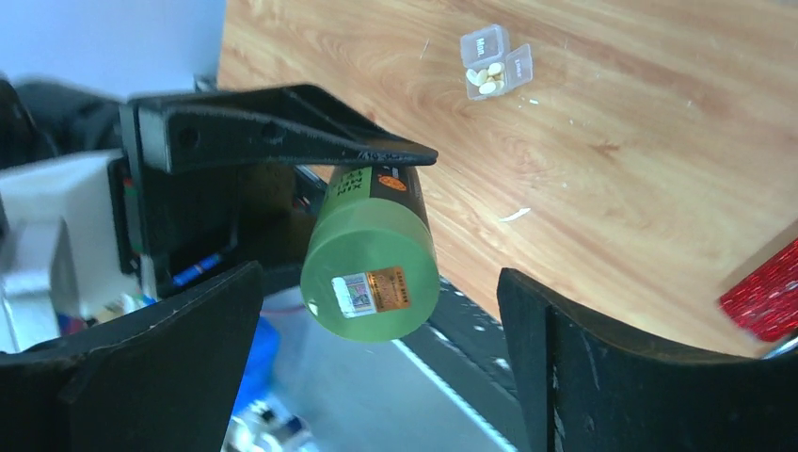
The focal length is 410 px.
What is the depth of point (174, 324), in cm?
9.1
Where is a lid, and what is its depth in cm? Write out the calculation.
Location: (486, 42)
Endpoints: (461, 56), (508, 38)
Size in the image = √((508 - 461)² + (56 - 38)²) = 50 px
True size ≈ 4.3 cm
Depth = focal length × true size / size in the image = 410 × 4.3 / 50 = 35.3 cm
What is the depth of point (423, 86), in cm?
43.1
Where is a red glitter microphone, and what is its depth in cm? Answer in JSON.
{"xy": [760, 303], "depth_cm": 26.3}
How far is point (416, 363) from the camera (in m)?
0.52
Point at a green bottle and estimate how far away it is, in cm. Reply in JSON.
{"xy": [370, 284], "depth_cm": 14.0}
